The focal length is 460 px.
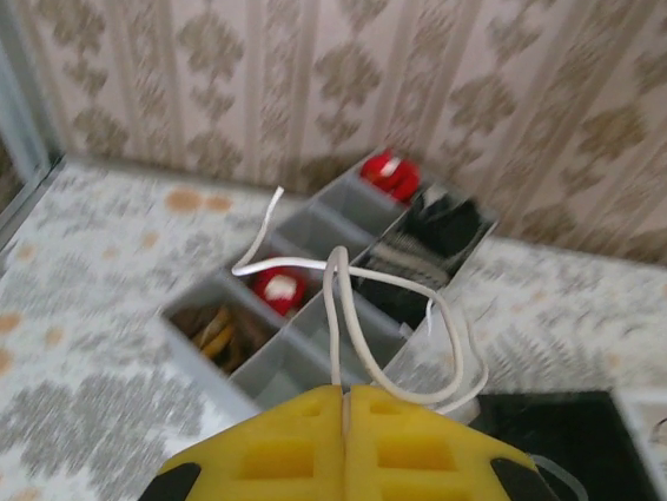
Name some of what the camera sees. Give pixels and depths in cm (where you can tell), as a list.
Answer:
- grey divided tray [256, 371]: 35.8 cm
- whitish cable [350, 312]

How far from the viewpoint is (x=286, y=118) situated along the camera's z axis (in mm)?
508

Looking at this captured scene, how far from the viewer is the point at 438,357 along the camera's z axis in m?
0.453

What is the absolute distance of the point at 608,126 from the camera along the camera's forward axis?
46.6 centimetres

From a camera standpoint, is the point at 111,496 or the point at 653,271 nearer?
the point at 111,496

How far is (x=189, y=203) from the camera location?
532 mm

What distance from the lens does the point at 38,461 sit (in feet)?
1.128

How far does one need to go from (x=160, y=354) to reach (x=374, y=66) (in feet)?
1.113

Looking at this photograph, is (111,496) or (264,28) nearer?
(111,496)

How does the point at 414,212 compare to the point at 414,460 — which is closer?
the point at 414,460

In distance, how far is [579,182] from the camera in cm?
52.1

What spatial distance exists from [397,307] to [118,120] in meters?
0.399

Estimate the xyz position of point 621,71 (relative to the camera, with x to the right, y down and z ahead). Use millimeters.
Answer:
(271, -169, 423)

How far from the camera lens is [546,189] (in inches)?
21.06

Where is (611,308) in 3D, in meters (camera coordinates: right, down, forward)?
(0.322, 0.067, 0.528)

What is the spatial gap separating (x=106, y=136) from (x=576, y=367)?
597 mm

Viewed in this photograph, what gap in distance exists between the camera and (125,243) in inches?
18.98

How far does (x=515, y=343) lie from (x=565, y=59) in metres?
0.282
